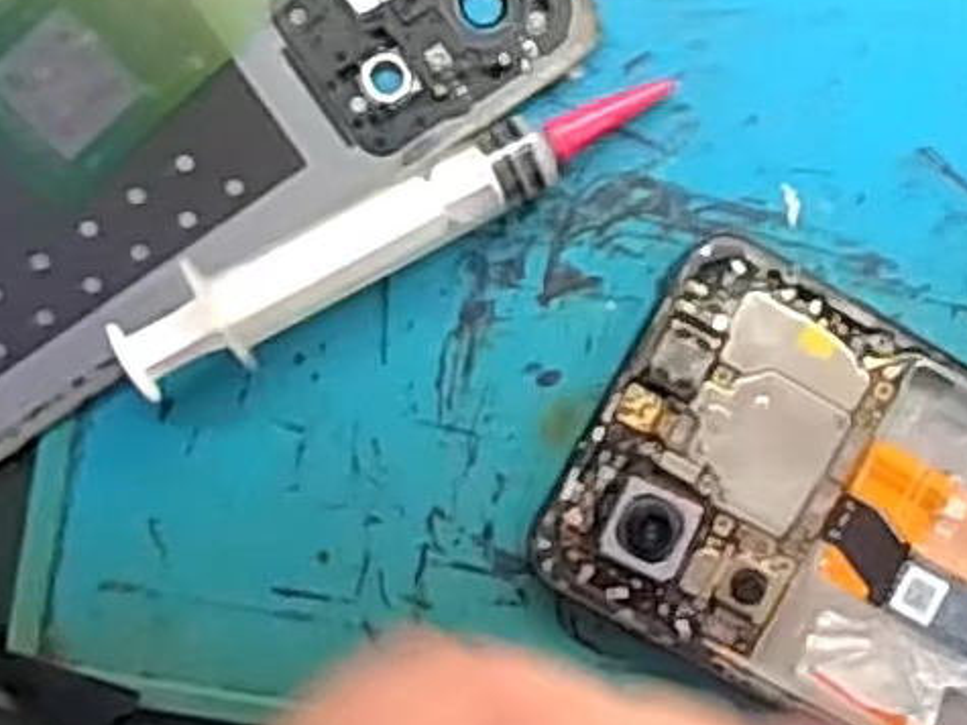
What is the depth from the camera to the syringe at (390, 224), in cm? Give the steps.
Edges: (105, 336), (675, 87)
Real span across the view ≈ 10.8 cm
Apparent span = √((675 − 105)² + (336 − 87)²) = 622 px
Focal length ≈ 1330 px
Distance = focal length × real span / apparent span = 1330 × 10.8 / 622 = 23.1 cm
